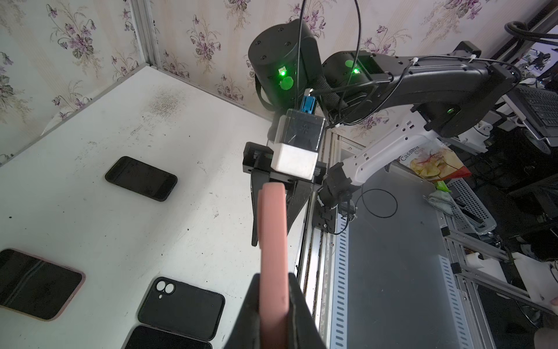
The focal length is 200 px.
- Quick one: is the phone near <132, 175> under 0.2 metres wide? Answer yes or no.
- Yes.
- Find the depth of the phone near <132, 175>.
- 0.497 metres.
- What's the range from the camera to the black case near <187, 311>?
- 0.391 metres.
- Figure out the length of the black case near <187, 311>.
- 0.150 metres.
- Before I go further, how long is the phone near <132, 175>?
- 0.153 metres.
